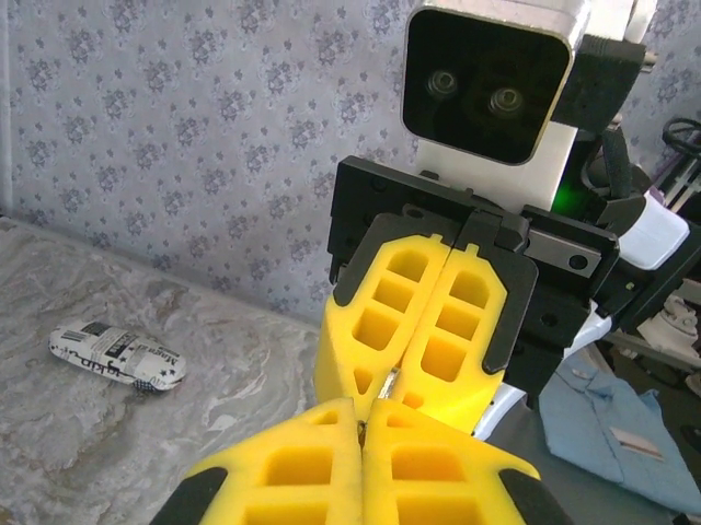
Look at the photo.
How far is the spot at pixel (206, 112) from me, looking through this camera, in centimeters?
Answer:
66.2 centimeters.
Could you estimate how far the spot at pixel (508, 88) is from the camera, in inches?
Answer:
That's 4.4 inches.
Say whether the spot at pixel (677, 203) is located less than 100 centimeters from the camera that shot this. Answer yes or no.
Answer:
Yes.
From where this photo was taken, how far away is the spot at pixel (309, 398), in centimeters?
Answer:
I'd say 61.6 centimeters.
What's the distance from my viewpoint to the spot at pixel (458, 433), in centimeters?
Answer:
It's about 7.3 centimeters away.
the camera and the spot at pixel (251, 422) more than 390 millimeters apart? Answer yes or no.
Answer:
Yes.
